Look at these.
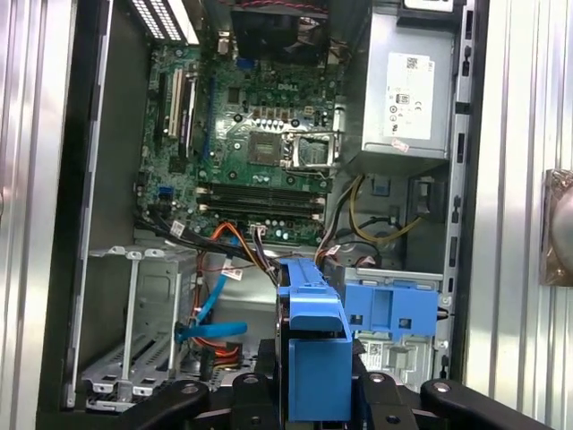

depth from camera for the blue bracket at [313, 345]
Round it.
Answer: ~12 centimetres.
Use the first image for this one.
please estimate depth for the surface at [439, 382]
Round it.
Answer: ~11 centimetres.
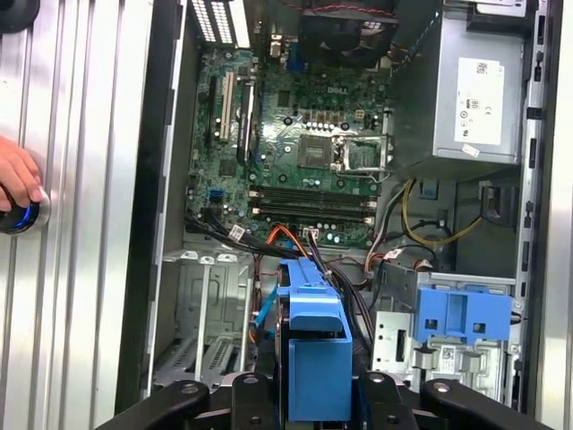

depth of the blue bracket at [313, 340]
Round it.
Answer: ~12 centimetres.
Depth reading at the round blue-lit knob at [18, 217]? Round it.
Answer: ~43 centimetres.
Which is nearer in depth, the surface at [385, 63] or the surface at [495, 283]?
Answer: The surface at [495, 283].
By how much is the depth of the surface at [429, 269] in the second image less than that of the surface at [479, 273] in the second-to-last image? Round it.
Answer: 9 centimetres.
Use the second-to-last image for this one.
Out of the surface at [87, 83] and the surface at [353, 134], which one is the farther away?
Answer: The surface at [353, 134].
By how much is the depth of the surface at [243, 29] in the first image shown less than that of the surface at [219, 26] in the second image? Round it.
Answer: 6 centimetres.
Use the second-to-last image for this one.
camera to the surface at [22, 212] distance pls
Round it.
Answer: ~47 centimetres.
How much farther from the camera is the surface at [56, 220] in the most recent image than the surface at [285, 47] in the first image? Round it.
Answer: 8 centimetres.
